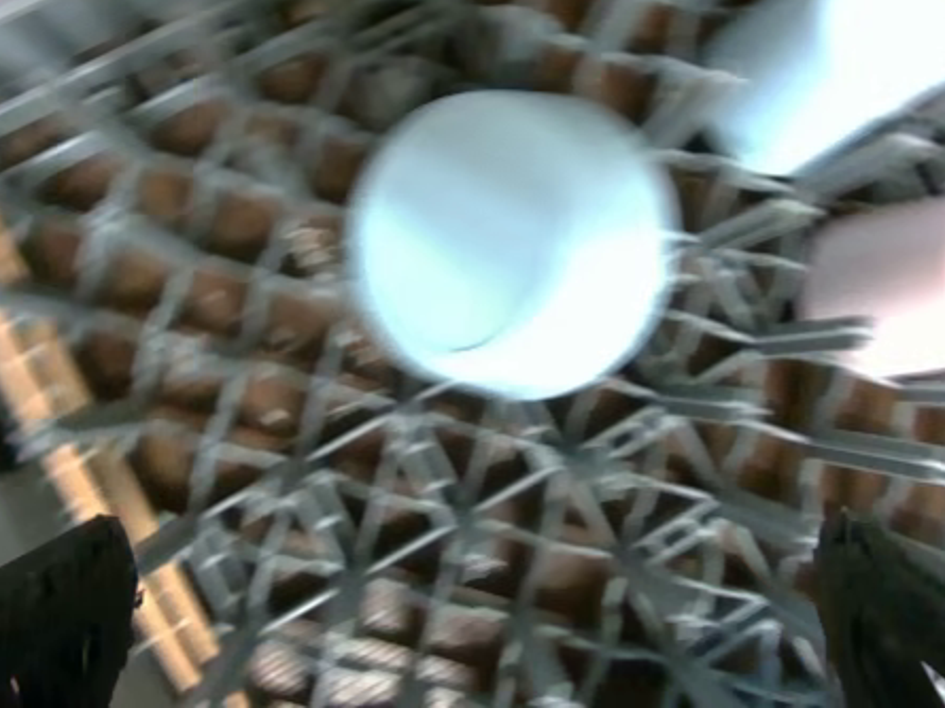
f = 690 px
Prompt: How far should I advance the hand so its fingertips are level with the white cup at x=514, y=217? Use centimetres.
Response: about 14.0 cm

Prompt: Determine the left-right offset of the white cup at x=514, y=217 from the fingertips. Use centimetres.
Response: right by 1.7 cm

